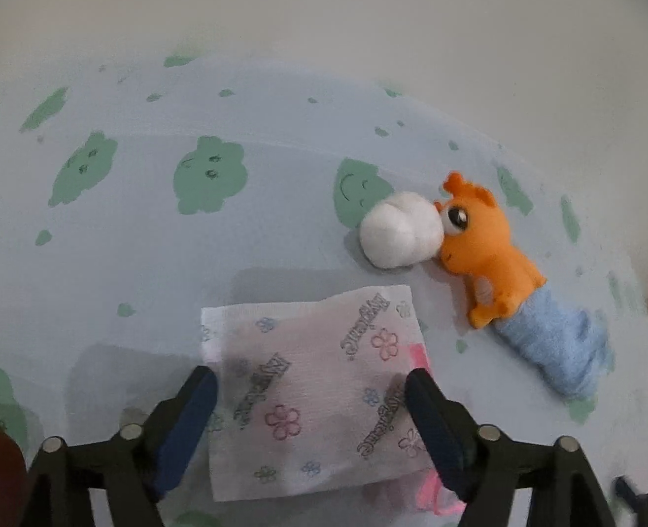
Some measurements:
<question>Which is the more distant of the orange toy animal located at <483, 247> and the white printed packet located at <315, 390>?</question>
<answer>orange toy animal</answer>
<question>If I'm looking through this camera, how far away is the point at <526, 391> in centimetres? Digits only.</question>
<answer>14.6</answer>
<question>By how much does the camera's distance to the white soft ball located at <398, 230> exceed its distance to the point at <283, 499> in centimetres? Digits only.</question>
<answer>4.7</answer>
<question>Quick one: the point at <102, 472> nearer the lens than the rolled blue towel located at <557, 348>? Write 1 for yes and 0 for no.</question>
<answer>1</answer>
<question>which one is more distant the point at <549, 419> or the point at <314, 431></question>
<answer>point at <549, 419></answer>
